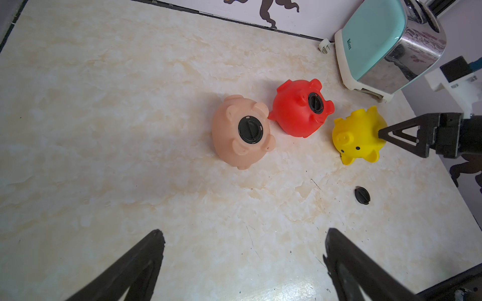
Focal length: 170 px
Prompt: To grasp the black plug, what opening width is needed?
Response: Looks like 4.2 cm.

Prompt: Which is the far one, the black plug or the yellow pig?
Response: Farther: the yellow pig

